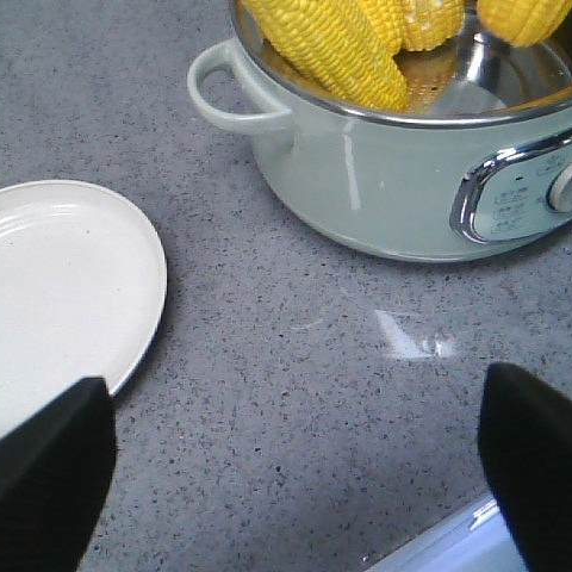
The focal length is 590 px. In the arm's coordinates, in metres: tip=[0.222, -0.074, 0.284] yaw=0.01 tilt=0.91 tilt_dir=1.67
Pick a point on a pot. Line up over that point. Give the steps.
Pot: at (526, 140)
Spot straight below the gripper: (334, 531)
Gap right in the picture: about 0.097 m
Gap up in the picture: about 0.151 m
Picture right, in the arm's axes = (cos(yaw), sin(yaw)) = (cos(0.01), sin(0.01)) = (1.000, 0.010)
Picture up, in the arm's axes = (-sin(yaw), cos(yaw)) = (-0.010, 1.000)
Move = gap right * picture right + gap up * picture up = 0.097 * (1.000, 0.010) + 0.151 * (-0.010, 1.000) = (0.095, 0.152) m
New position = tip + move = (0.222, -0.074) + (0.095, 0.152) = (0.317, 0.078) m
Length of the move = sqrt(0.095^2 + 0.152^2) = 0.179 m
Lined up before moving (within 0.02 m)? 0.179 >= 0.02, so no
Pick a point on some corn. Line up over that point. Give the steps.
Corn: at (522, 23)
Spot straight below the gripper: (334, 531)
Gap right in the picture: about 0.116 m
Gap up in the picture: about 0.249 m
Picture right, in the arm's axes = (cos(yaw), sin(yaw)) = (cos(0.01), sin(0.01)) = (1.000, 0.010)
Picture up, in the arm's axes = (-sin(yaw), cos(yaw)) = (-0.010, 1.000)
Move = gap right * picture right + gap up * picture up = 0.116 * (1.000, 0.010) + 0.249 * (-0.010, 1.000) = (0.114, 0.250) m
New position = tip + move = (0.222, -0.074) + (0.114, 0.250) = (0.336, 0.176) m
Length of the move = sqrt(0.114^2 + 0.250^2) = 0.275 m
Lined up before moving (within 0.02 m)? 0.275 >= 0.02, so no
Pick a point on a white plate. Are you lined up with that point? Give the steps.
White plate: at (49, 268)
Spot straight below the gripper: (334, 531)
Gap right in the picture: about -0.188 m
Gap up in the picture: about 0.165 m
Picture right, in the arm's axes = (cos(yaw), sin(yaw)) = (cos(0.01), sin(0.01)) = (1.000, 0.010)
Picture up, in the arm's axes = (-sin(yaw), cos(yaw)) = (-0.010, 1.000)
Move = gap right * picture right + gap up * picture up = -0.188 * (1.000, 0.010) + 0.165 * (-0.010, 1.000) = (-0.190, 0.163) m
New position = tip + move = (0.222, -0.074) + (-0.190, 0.163) = (0.032, 0.089) m
Length of the move = sqrt((-0.190)^2 + 0.163^2) = 0.250 m
Lined up (within 0.02 m)? 0.250 >= 0.02, so no
